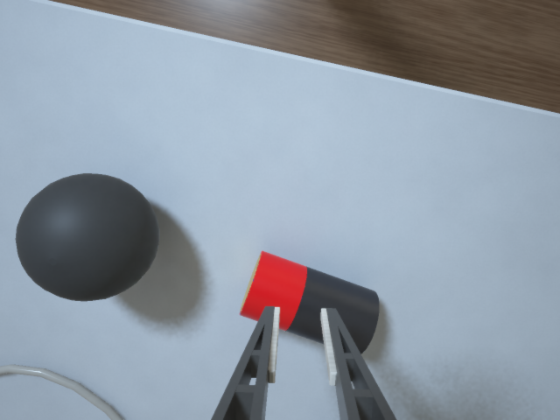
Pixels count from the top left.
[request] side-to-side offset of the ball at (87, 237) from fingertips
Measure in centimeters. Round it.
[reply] 8 cm left
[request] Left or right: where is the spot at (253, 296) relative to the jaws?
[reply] Left
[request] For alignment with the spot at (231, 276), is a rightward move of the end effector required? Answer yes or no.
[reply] No
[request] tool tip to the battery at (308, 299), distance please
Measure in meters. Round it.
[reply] 0.03 m
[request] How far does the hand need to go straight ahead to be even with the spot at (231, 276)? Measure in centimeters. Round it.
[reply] 6 cm
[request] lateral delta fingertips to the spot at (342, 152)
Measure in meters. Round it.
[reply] 0.02 m right
